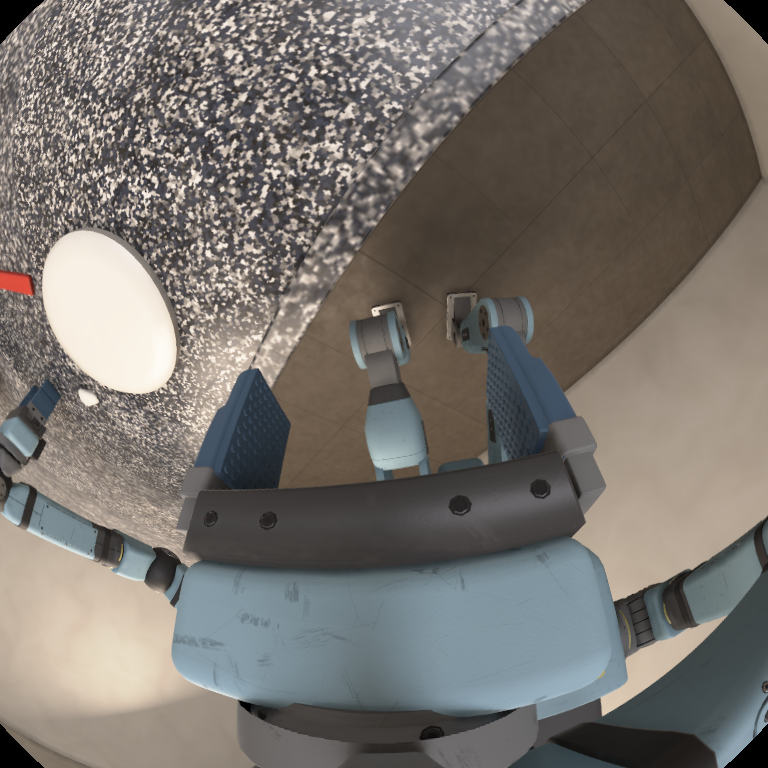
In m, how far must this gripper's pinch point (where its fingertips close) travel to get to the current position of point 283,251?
0.138

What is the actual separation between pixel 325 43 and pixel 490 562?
251 millimetres

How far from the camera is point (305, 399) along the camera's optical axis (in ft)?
5.224

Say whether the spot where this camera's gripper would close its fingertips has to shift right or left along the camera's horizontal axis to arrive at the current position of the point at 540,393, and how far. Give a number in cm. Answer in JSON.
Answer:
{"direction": "right", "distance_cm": 4.9}

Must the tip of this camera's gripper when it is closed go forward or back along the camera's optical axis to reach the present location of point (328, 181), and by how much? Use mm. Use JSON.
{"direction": "forward", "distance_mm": 39}

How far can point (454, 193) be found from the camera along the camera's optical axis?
919mm

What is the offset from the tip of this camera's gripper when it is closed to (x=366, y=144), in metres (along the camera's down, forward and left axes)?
(-0.150, 0.023, 0.008)

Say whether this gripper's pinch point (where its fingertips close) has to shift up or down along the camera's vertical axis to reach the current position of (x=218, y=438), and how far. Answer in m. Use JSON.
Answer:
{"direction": "down", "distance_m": 0.020}

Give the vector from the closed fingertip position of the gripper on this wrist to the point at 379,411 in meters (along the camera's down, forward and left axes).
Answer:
(0.065, 0.587, 0.008)

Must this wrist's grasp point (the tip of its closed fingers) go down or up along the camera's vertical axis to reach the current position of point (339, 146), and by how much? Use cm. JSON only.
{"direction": "up", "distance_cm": 14.9}

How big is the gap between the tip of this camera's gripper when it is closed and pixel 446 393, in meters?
1.504

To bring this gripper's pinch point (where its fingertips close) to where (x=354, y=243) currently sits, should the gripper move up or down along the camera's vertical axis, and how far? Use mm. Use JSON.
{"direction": "up", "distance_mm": 95}

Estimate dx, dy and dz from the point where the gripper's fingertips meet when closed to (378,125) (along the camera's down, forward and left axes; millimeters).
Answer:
(-160, 14, 1)

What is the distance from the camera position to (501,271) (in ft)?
3.706

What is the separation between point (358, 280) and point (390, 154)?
40.74 inches

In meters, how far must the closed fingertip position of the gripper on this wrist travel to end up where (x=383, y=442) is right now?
0.584

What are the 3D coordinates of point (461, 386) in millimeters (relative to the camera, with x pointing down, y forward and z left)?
(13, 1566, -401)

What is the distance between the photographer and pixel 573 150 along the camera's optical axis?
0.756 meters

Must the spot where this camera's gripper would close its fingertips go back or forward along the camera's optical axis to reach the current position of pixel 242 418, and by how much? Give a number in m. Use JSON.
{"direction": "back", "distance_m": 0.026}

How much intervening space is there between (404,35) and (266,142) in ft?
0.374
